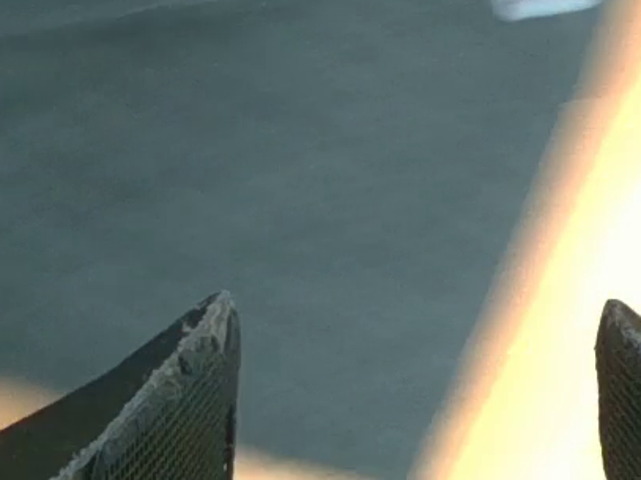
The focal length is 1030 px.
Work out how far the spot at 54,274 is from the camera's viewpoint.
Answer:
27.5 centimeters
What distance separates the spot at 230,199 from the camera?
Answer:
29.2 centimeters
What's the distance from my viewpoint to the spot at 163,3?
Answer:
27.8 centimeters
Work out how far the spot at 54,274 is from the spot at 175,109.
Answer:
5.4 centimeters
How far is the spot at 191,35 away from the spot at 230,199?
Answer:
4.7 centimeters
